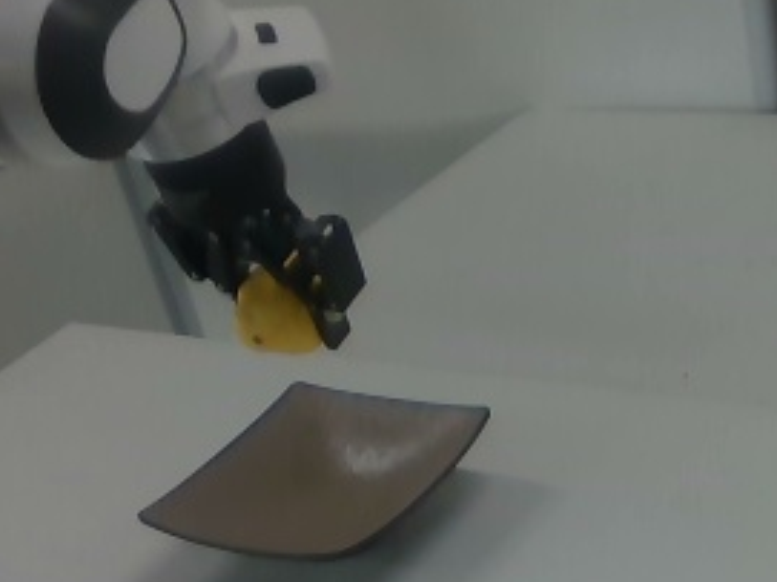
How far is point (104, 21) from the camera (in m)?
0.850
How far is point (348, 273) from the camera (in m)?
1.083
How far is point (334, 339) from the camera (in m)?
1.119
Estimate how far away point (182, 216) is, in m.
1.033
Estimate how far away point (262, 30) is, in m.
0.995
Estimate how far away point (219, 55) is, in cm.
96.3
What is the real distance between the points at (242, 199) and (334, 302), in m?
0.089
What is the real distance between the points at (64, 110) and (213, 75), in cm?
13.1
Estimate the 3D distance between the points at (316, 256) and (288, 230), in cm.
2.4
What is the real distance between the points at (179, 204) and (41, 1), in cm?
19.7
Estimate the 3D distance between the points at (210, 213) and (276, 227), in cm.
4.2
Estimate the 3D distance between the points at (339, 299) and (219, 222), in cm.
8.8
